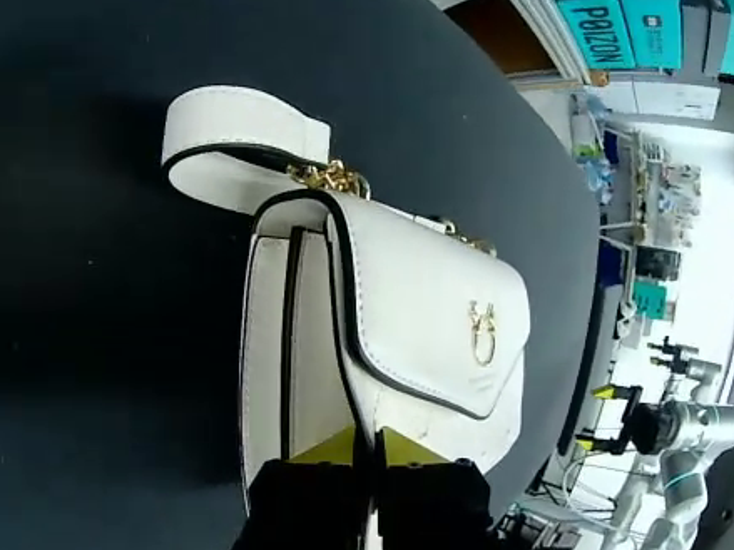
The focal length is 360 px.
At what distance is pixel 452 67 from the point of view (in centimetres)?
24.0

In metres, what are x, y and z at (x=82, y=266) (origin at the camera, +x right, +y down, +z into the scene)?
(-0.100, -0.006, 0.096)

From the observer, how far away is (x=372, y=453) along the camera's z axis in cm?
9.5

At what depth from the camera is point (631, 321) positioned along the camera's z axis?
180.5 cm

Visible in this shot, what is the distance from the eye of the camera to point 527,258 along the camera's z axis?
0.375 meters

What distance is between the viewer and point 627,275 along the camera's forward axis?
3647mm

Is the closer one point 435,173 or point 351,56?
point 351,56

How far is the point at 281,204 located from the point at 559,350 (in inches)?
23.73

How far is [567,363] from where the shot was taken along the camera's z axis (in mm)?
638

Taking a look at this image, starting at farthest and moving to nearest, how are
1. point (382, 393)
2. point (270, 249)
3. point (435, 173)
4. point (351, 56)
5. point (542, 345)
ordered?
point (542, 345) > point (435, 173) > point (351, 56) > point (270, 249) > point (382, 393)

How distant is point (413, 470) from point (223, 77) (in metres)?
0.160

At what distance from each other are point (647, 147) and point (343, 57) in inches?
212.35

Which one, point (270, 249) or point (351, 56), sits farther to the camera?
point (351, 56)

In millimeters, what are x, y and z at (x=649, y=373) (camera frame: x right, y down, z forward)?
(3744, 1201, 3440)

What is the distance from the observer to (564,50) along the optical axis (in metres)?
0.664

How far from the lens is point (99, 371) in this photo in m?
0.101

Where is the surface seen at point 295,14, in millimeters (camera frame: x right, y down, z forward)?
(-36, -135, 143)

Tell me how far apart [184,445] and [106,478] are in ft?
0.137

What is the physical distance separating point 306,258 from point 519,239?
11.78 inches

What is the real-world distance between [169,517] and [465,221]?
27.5cm

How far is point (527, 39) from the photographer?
85.4cm

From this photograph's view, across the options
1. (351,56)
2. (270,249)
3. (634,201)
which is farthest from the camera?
(634,201)

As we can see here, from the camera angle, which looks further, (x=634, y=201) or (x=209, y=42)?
(x=634, y=201)
